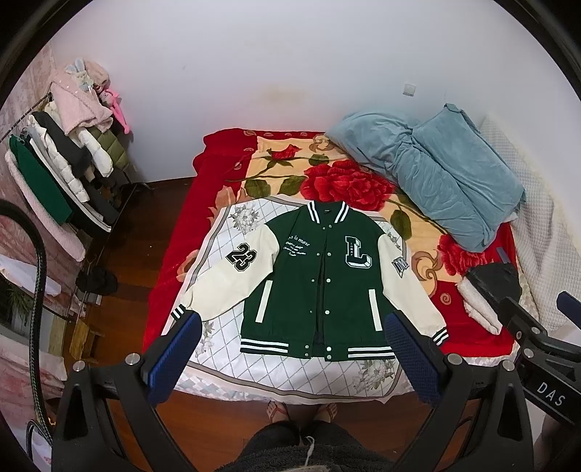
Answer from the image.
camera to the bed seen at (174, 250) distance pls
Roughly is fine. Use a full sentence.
Relative to the camera, the bed seen at (174, 250) sits at a depth of 83 centimeters.

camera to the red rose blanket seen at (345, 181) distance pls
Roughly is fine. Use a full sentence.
Relative to the camera, the red rose blanket seen at (345, 181) sits at a depth of 106 centimeters.

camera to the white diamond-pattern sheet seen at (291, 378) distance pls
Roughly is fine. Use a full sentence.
Relative to the camera, the white diamond-pattern sheet seen at (291, 378) sits at a depth of 57 centimeters.

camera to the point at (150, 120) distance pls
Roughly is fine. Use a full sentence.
Relative to the camera, the point at (150, 120) sits at a depth of 117 centimeters.

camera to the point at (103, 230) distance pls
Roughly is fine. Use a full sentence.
Relative to the camera, the point at (103, 230) sits at a depth of 109 centimeters.

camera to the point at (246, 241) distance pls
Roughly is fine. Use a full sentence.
Relative to the camera, the point at (246, 241) sits at a depth of 87 centimeters.

